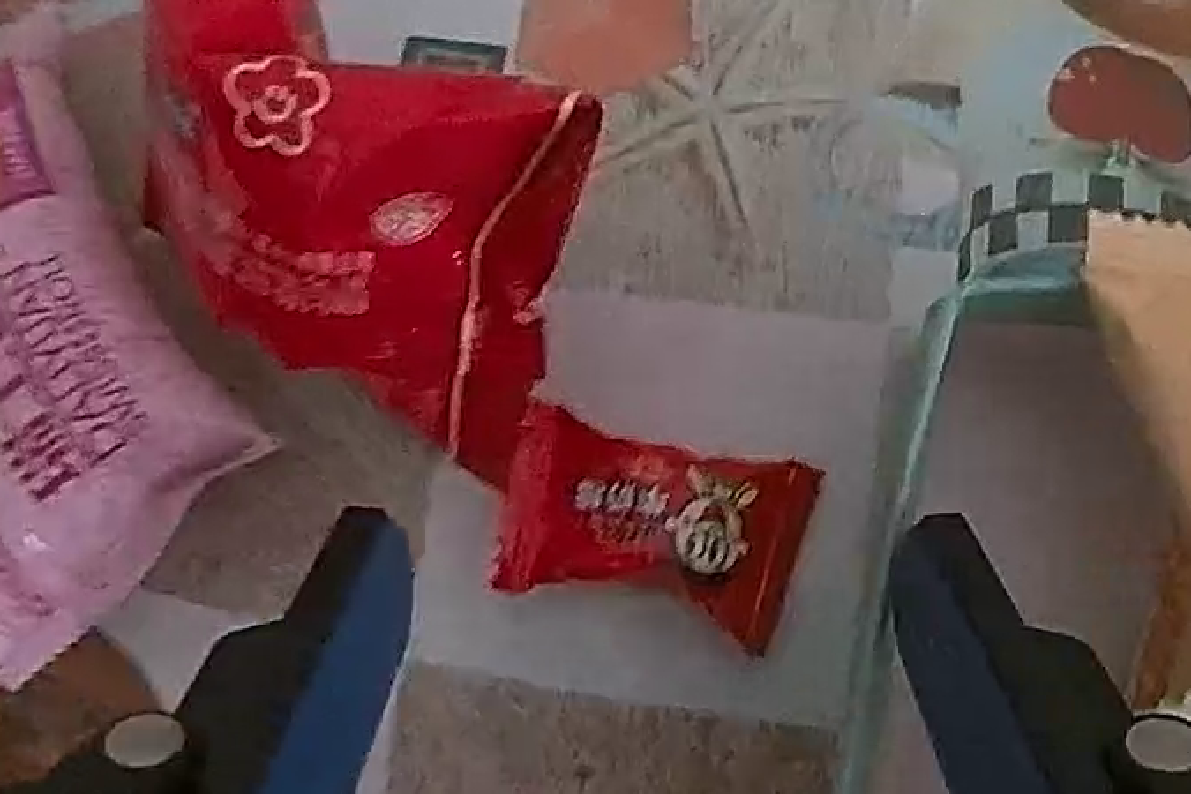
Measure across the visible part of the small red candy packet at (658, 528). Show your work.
Real span ≈ 4.3 cm
Edge pixels: (507, 491), (795, 562)
Apparent span = √((795 − 507)² + (562 − 491)²) = 297 px
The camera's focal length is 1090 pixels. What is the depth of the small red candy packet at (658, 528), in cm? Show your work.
Depth = focal length × real span ÷ apparent span = 1090 × 4.3 ÷ 297 = 15.8 cm
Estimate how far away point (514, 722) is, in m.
0.153
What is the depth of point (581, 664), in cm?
15.4
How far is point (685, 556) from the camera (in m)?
0.143
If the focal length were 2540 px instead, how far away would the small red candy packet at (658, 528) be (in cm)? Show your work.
Depth = focal length × real span ÷ apparent span = 2540 × 4.3 ÷ 297 = 36.8 cm
